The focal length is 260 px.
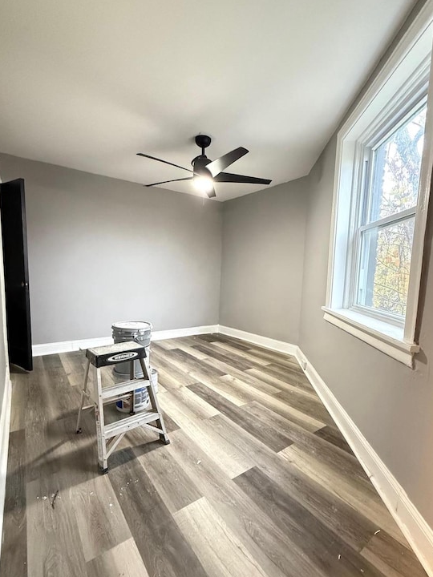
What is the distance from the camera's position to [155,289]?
4.53 meters

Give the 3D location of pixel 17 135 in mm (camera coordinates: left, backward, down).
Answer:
(2039, -2891, -1549)

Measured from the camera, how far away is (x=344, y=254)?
8.06 feet

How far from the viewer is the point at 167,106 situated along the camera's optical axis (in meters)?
2.29

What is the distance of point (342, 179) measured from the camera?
2378 mm

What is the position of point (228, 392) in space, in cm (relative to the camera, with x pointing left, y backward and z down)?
(-13, -255, 106)

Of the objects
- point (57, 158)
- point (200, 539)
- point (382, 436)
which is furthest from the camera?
point (57, 158)

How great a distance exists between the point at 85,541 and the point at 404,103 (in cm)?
303

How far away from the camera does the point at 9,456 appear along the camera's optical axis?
163cm

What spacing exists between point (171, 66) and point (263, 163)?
175 centimetres

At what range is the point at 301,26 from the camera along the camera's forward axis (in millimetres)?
1529

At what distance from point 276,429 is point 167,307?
10.2 feet

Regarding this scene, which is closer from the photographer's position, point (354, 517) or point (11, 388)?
point (354, 517)

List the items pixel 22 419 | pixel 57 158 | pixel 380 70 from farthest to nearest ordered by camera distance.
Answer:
pixel 57 158
pixel 22 419
pixel 380 70

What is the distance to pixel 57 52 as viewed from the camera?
180 cm

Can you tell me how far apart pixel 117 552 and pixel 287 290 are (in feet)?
11.4

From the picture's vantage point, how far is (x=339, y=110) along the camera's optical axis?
2.25 m

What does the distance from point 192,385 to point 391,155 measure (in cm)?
270

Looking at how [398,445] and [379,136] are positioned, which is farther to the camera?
[379,136]

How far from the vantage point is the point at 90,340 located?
3928 mm

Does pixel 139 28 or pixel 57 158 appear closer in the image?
pixel 139 28

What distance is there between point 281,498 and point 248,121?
113 inches

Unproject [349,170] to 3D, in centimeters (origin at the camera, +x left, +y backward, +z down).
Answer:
(-120, -237, -105)
